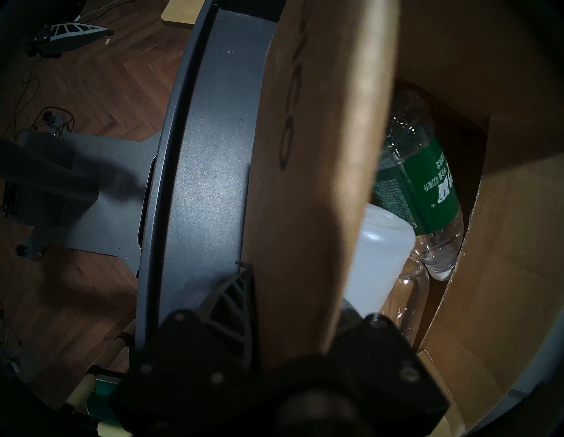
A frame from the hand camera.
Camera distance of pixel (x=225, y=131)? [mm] Approximately 326 millimeters.
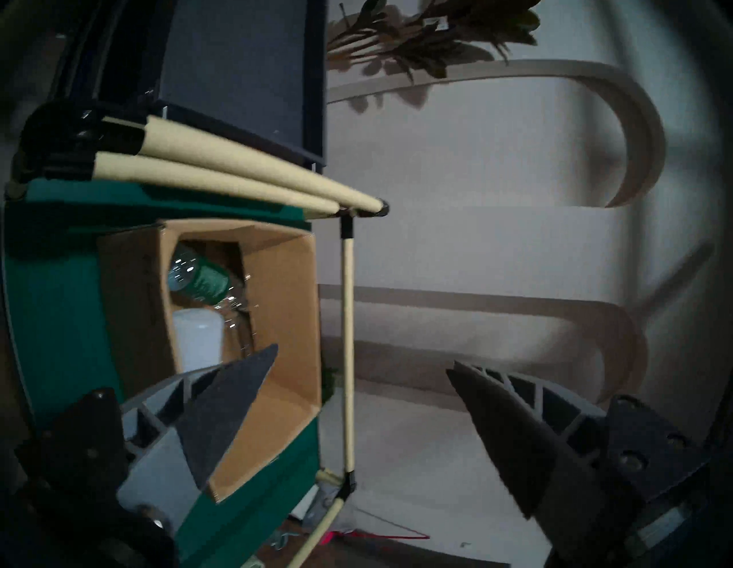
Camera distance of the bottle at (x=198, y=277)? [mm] Approximately 348 millimeters.
